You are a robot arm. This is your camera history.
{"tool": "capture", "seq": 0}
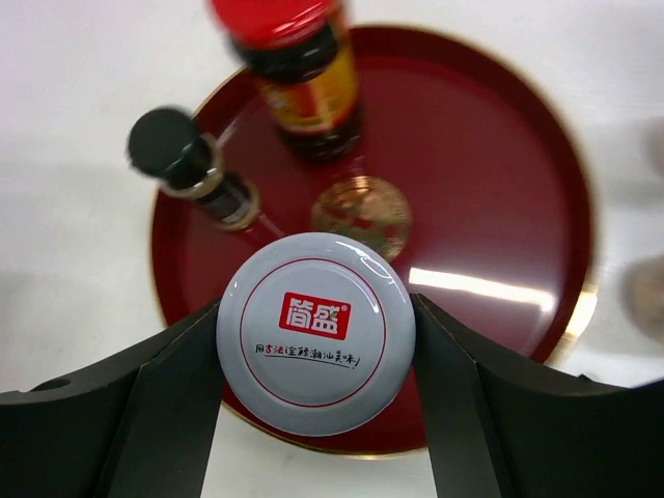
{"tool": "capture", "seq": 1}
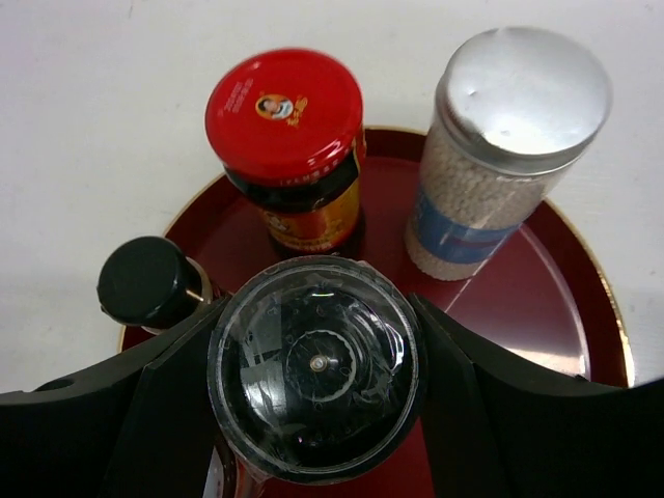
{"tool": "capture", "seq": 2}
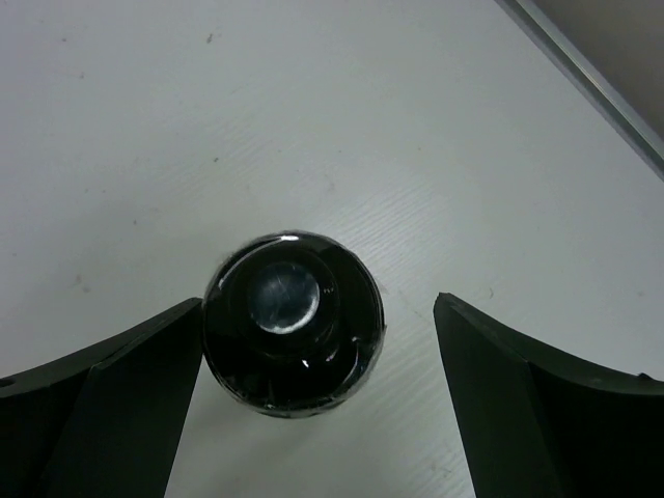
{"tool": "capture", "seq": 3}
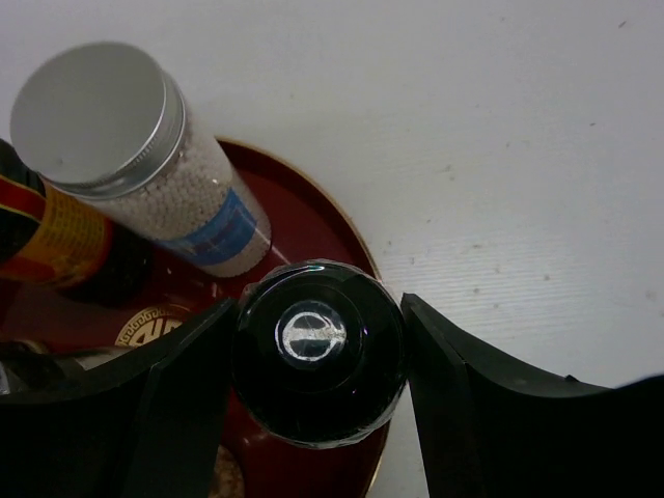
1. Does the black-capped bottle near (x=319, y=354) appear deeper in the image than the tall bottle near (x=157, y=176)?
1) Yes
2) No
2
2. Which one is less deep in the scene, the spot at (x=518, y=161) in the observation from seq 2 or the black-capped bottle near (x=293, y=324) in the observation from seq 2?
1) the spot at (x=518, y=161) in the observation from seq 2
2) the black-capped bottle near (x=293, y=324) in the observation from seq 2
2
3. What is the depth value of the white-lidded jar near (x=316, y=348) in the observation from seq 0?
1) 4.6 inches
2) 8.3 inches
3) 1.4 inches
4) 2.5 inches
1
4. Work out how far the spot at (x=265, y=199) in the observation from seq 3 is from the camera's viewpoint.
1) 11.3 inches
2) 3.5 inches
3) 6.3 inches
1
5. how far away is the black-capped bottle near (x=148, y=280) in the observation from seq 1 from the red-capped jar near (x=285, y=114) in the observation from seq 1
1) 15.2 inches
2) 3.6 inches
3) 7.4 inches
2
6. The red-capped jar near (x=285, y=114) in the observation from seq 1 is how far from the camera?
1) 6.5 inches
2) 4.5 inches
1
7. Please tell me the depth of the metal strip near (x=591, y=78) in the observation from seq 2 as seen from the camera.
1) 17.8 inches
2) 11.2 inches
2
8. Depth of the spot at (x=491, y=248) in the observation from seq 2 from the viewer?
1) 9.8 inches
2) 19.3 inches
1
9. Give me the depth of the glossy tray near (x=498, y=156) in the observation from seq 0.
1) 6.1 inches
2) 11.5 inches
2
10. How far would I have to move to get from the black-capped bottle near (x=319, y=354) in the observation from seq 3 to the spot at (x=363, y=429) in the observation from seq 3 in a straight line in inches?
1.1 inches
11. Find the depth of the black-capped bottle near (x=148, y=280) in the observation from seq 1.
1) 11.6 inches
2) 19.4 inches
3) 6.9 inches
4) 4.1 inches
3
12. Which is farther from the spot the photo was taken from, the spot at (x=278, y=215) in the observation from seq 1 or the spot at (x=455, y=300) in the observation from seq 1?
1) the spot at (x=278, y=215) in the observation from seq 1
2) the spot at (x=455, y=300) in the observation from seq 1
2
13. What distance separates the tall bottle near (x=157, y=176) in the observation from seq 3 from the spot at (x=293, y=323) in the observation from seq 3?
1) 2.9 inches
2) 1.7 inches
1
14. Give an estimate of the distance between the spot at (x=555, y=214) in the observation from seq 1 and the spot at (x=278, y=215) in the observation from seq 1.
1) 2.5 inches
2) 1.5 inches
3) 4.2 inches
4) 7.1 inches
4
